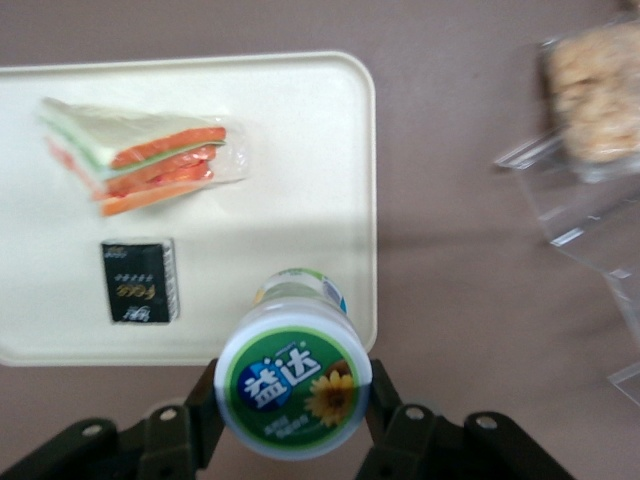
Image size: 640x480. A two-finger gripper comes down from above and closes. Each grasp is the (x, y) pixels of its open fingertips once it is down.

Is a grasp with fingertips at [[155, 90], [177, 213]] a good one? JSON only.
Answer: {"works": false, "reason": "slips"}

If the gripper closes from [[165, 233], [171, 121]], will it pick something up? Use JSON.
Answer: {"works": false, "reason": "misses"}

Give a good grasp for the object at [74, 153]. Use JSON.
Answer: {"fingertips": [[93, 100], [108, 222]]}

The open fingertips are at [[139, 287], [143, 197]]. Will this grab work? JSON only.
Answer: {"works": false, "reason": "finger_hits_object"}

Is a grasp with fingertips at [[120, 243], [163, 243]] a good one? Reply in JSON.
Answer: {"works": false, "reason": "too_narrow"}

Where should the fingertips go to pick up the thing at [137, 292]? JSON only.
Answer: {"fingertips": [[99, 271], [193, 278]]}

